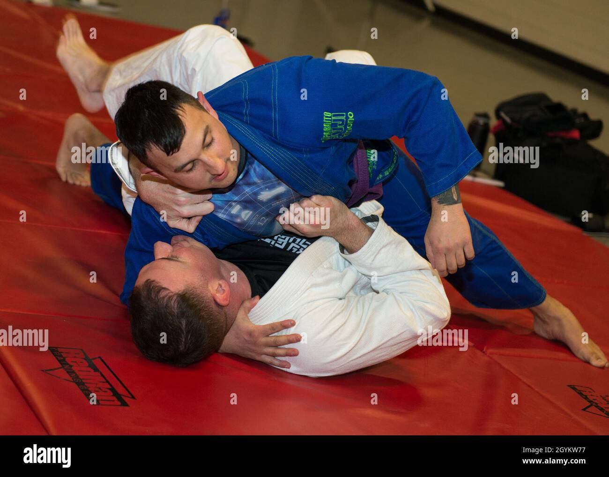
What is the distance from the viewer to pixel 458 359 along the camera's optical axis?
216 cm

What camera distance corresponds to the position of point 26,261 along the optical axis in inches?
84.0

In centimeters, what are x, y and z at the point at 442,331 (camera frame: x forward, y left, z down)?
(230, -50, 34)

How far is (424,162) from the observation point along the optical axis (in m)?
1.81

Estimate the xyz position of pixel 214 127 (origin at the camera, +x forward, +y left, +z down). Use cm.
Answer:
(162, 23, -28)

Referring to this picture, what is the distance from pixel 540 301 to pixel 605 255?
4.67ft

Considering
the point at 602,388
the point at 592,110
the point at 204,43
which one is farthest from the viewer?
the point at 592,110

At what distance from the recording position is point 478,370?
6.89ft

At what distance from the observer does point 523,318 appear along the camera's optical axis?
8.60ft

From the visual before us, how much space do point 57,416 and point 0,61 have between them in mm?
3243

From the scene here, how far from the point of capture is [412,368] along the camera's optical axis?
2.05m

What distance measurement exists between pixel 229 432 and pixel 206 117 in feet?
2.53

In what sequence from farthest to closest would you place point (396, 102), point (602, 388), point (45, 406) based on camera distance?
1. point (602, 388)
2. point (396, 102)
3. point (45, 406)

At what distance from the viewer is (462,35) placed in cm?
958

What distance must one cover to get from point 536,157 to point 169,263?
343 centimetres

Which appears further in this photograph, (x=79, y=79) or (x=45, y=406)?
(x=79, y=79)

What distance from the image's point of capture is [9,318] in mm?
1783

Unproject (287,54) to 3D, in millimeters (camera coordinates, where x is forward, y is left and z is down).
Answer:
(6754, 176, -1951)

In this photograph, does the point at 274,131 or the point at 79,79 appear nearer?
the point at 274,131

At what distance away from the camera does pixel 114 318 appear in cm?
198

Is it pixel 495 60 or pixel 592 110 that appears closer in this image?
pixel 592 110

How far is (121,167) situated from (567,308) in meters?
1.77

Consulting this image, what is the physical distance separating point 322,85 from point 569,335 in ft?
4.44
